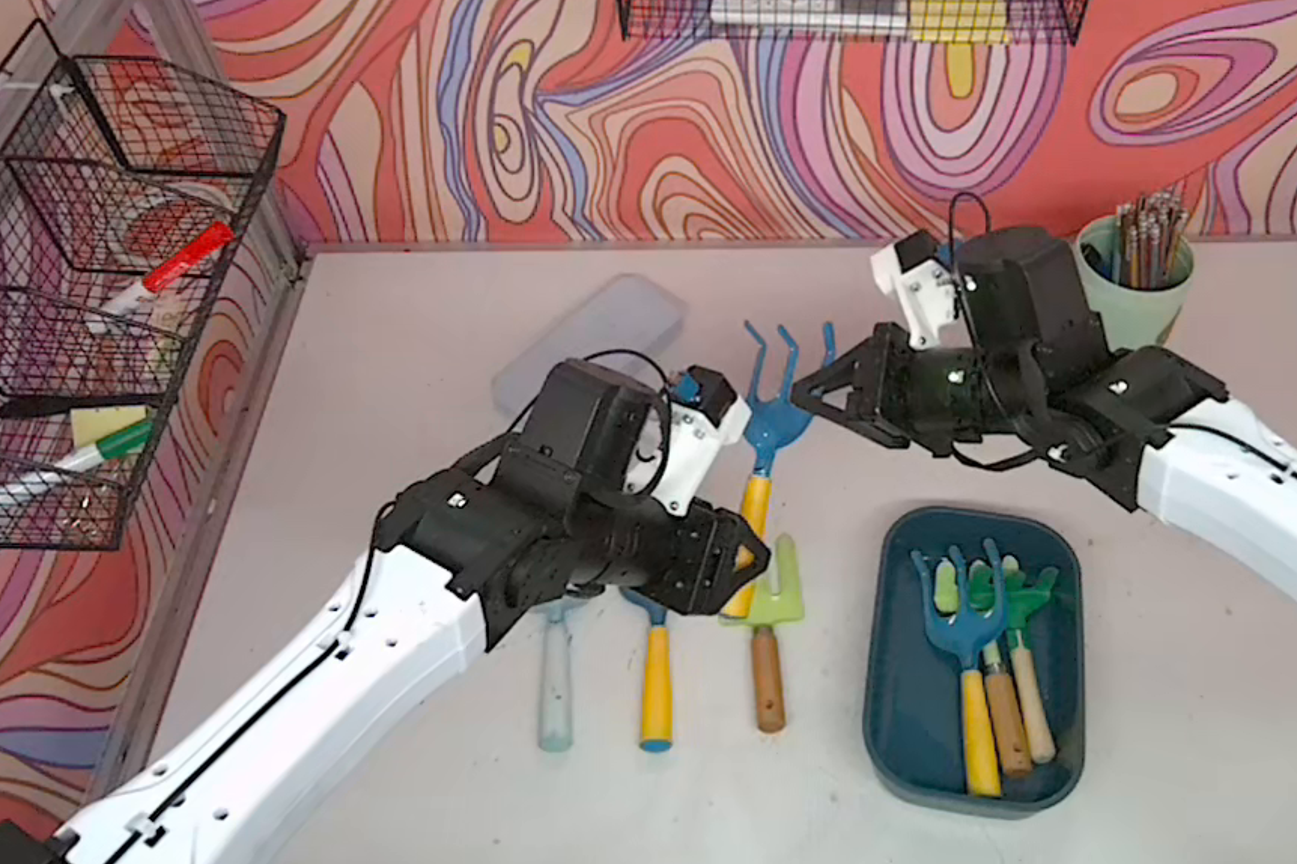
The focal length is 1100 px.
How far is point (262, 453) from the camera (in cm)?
106.7
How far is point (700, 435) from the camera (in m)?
0.710
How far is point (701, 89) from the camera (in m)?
1.118
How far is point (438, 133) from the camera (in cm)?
115.5
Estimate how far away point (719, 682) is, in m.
0.911
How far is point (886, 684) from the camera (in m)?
0.895
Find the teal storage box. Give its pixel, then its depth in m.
(914, 736), 0.870 m
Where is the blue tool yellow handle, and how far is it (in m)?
(966, 632), 0.926 m
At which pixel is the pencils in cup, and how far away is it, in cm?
(1150, 228), 99.5 cm
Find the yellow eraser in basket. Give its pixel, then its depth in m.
(977, 0), 0.927 m
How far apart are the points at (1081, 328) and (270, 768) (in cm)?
46.2
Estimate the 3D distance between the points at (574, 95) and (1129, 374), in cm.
70.7
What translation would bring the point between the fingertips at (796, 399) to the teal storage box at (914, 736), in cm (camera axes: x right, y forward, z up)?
9.5, 8.1, -26.9
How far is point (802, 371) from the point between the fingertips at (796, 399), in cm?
2.2
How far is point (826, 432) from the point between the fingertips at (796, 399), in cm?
4.1
